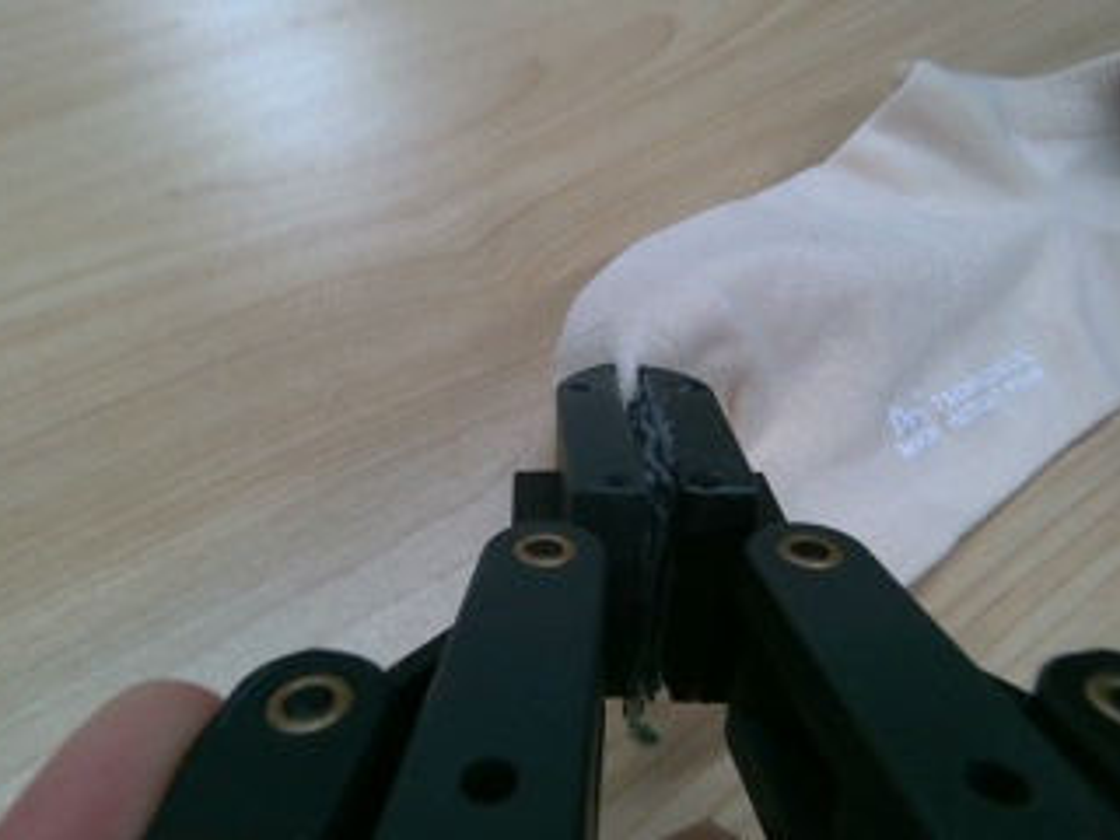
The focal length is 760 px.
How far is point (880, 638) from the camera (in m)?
0.06
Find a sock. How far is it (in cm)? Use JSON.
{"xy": [922, 306], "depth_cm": 15.0}
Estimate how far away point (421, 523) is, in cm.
13.8
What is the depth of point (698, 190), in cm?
18.4
